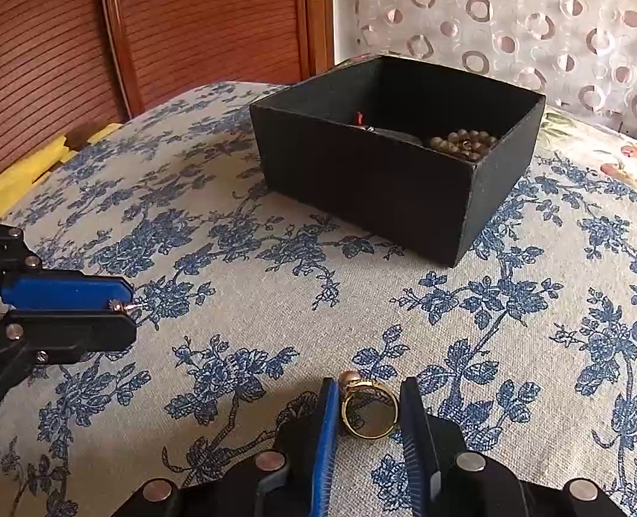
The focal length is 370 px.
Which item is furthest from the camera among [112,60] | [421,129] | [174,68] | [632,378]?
[174,68]

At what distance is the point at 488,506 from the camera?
5.5 cm

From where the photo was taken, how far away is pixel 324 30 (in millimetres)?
2006

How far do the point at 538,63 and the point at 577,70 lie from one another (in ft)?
0.708

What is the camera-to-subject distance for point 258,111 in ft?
0.615

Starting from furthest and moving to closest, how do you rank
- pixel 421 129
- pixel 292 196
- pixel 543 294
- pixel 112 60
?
1. pixel 112 60
2. pixel 421 129
3. pixel 292 196
4. pixel 543 294

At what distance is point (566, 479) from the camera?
8.9 centimetres

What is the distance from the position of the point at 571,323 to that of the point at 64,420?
0.770ft

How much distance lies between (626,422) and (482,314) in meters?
0.080

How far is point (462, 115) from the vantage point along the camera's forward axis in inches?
8.94

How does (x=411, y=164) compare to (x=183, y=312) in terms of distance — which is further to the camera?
(x=183, y=312)

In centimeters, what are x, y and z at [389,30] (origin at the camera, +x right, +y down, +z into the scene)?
(36.6, -137.2, 187.7)

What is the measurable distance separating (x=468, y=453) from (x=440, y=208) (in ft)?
0.332

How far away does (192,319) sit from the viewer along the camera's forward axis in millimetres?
161

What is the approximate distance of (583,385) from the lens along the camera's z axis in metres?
0.113

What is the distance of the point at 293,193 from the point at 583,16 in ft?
6.450

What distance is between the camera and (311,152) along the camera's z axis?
0.180 meters

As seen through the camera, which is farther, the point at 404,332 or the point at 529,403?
the point at 404,332

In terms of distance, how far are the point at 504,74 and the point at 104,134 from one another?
1.898m

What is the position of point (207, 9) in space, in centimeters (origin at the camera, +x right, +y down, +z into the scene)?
(-34.2, -71.8, 85.7)

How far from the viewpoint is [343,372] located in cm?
13.4

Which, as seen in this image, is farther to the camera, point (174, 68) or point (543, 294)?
point (174, 68)

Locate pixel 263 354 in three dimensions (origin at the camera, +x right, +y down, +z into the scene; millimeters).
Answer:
(-23, 38, 144)
